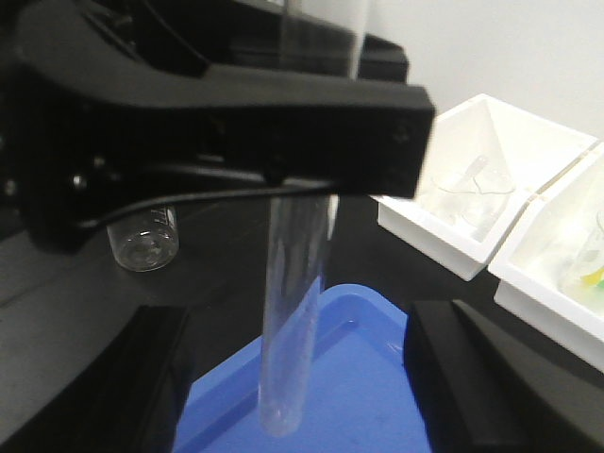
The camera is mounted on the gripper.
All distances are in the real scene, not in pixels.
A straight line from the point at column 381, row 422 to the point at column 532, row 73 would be 49.4cm long.
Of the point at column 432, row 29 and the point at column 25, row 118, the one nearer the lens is the point at column 25, row 118.
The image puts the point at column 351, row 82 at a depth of 8.0cm.
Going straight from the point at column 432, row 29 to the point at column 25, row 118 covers 73.2cm.
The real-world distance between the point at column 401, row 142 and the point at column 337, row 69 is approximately 2.4cm.
